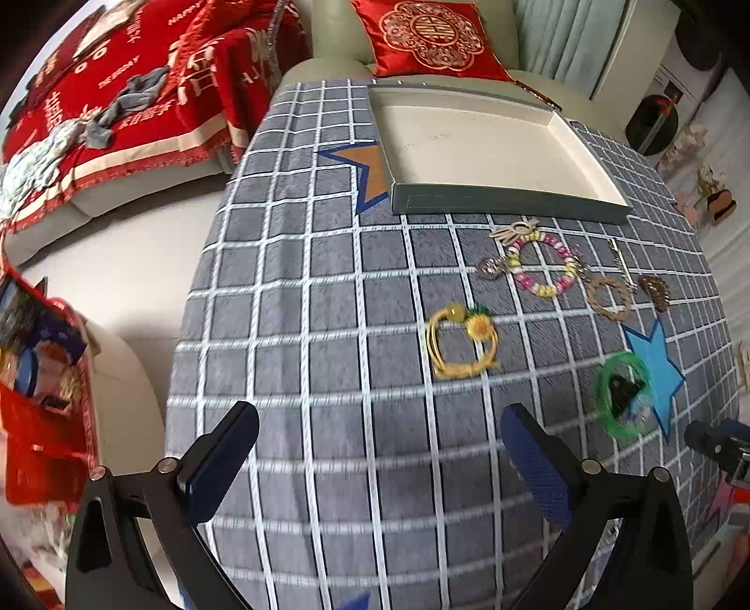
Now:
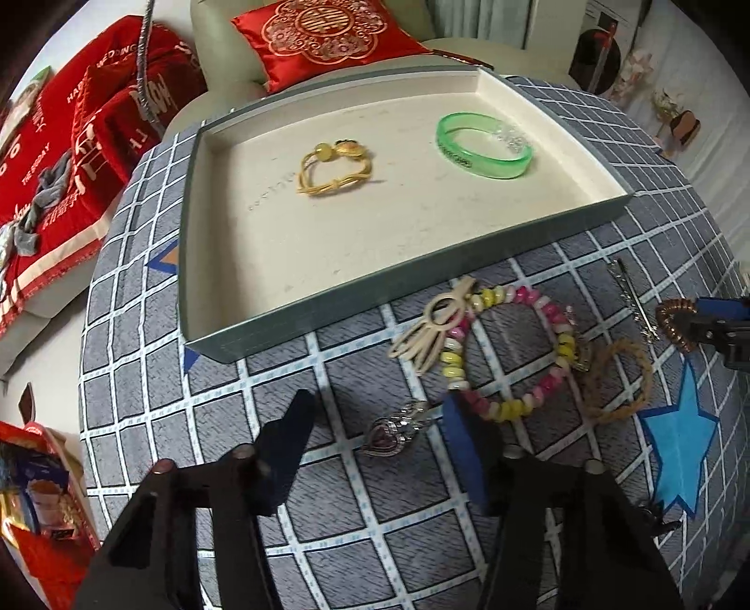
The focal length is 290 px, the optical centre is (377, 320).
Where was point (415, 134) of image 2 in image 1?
[507, 141]
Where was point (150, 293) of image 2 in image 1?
[321, 168]
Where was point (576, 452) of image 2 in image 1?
[584, 322]
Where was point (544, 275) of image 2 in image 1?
[570, 232]
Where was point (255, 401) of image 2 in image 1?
[411, 236]
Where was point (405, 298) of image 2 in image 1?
[498, 215]
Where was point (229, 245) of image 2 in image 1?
[395, 159]
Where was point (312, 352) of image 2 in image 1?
[449, 222]
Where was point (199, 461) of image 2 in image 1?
[358, 265]
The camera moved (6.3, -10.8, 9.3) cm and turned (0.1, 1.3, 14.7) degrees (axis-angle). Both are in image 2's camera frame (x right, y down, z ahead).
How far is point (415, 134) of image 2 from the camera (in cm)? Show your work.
Same point in image 1: (507, 141)
Lens distortion: too large to triangulate
Depth ≈ 19.1 cm
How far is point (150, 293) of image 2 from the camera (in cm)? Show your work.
Same point in image 1: (321, 168)
Lens distortion: too large to triangulate
Depth ≈ 15.5 cm
